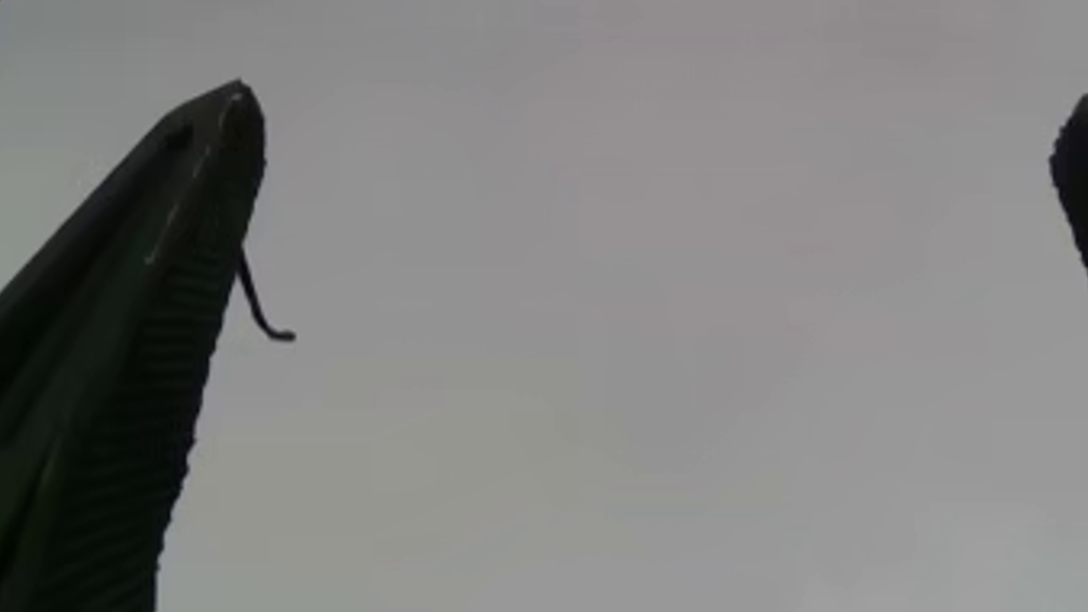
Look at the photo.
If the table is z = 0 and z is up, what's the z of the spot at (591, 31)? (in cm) 0.0 centimetres
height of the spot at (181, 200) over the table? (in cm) 18.5 centimetres
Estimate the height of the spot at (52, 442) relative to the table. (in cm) 18.8 centimetres
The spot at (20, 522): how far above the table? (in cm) 18.7 centimetres
